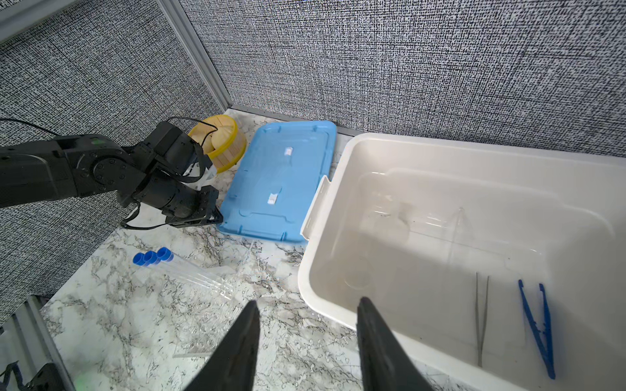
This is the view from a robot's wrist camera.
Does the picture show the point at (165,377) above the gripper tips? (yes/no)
no
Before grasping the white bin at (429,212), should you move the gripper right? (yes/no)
yes
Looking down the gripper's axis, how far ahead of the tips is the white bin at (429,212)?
roughly 26.0cm
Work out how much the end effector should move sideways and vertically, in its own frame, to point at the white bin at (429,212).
22.4cm right, 12.2cm down
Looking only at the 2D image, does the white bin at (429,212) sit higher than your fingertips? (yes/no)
yes
